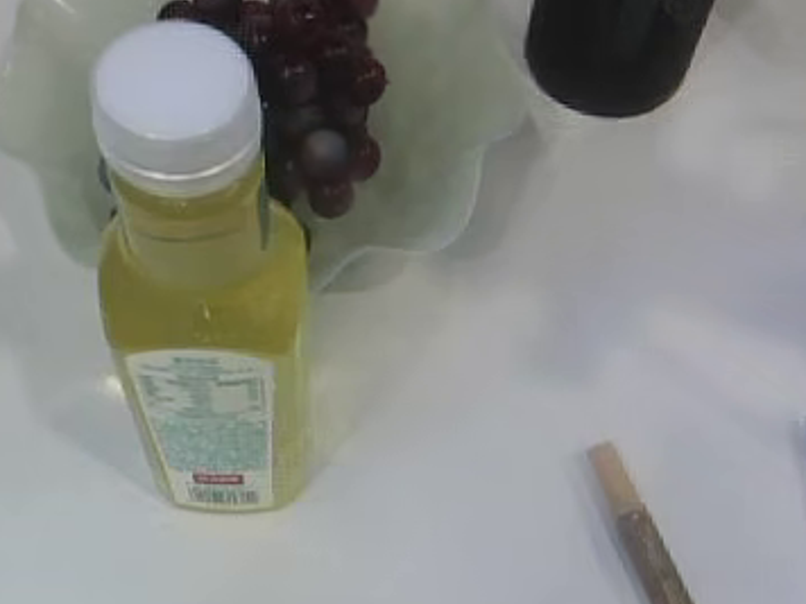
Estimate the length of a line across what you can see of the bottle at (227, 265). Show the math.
Actual size ≈ 6.0 cm
Endpoints: (101, 270), (307, 262)
Size in pixels = √((307 − 101)² + (270 − 262)²) = 206 px
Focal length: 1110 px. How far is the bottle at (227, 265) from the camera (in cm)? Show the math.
Distance = focal length × actual size / size in pixels = 1110 × 6.0 / 206 = 32.3 cm
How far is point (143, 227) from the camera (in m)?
0.29
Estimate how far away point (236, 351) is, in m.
0.32
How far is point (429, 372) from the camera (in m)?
0.47
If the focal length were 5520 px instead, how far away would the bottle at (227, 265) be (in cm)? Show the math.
Distance = focal length × actual size / size in pixels = 5520 × 6.0 / 206 = 160.8 cm
